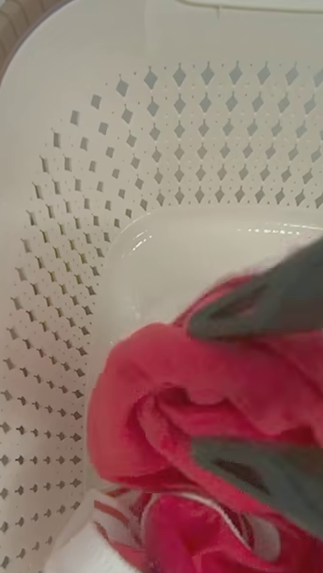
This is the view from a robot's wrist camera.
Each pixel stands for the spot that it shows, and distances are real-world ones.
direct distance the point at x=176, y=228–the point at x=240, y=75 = 77 mm
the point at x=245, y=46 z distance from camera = 180 mm
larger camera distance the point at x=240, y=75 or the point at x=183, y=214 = the point at x=183, y=214
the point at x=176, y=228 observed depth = 246 mm
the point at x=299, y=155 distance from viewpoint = 215 mm
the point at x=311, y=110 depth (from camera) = 200 mm
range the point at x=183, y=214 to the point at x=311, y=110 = 70 mm
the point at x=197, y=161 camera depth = 217 mm
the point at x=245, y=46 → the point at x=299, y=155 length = 54 mm
